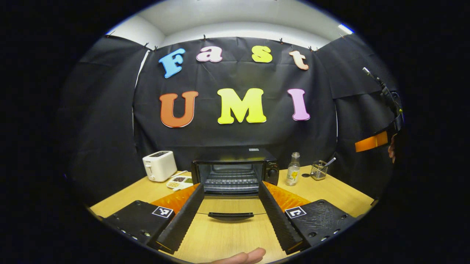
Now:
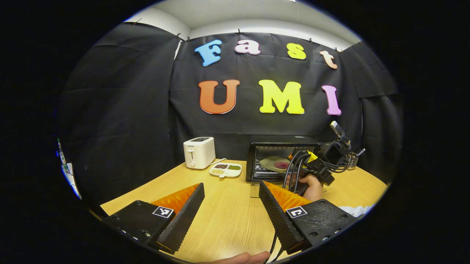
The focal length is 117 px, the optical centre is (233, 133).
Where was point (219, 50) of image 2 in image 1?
[181, 60]
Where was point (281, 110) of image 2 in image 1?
[240, 120]
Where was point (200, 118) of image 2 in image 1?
[162, 132]
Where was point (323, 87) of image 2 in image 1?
[289, 91]
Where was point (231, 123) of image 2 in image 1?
[190, 135]
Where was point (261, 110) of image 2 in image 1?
[219, 121]
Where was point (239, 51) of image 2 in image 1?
[200, 60]
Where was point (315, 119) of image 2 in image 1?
[279, 126]
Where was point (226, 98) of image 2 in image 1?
[184, 110]
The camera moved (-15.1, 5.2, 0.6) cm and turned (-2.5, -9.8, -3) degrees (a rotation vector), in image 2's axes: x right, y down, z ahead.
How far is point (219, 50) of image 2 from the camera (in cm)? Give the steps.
Same point in image 1: (181, 60)
Lens distortion: too large to triangulate
Depth ≈ 76.6 cm
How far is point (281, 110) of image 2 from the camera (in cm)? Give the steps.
Same point in image 1: (240, 120)
Lens distortion: too large to triangulate
Depth ≈ 77.4 cm
